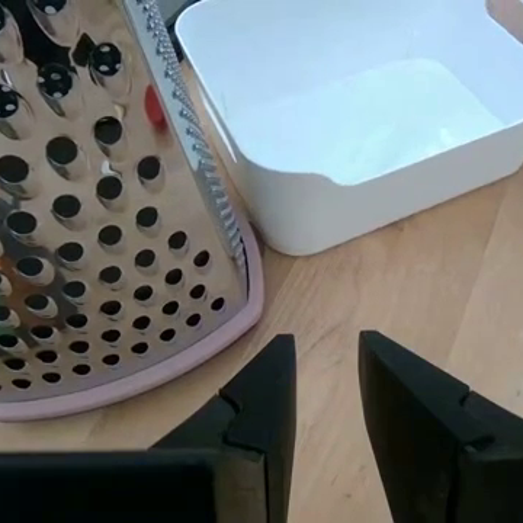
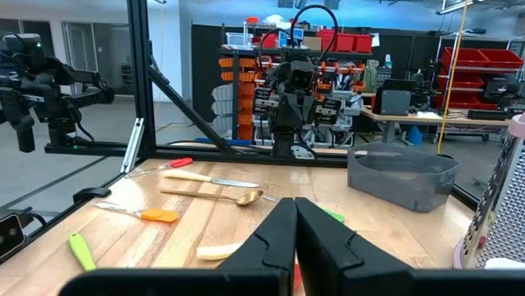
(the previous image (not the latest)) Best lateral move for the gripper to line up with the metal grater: left.
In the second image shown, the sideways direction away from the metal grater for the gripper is left.
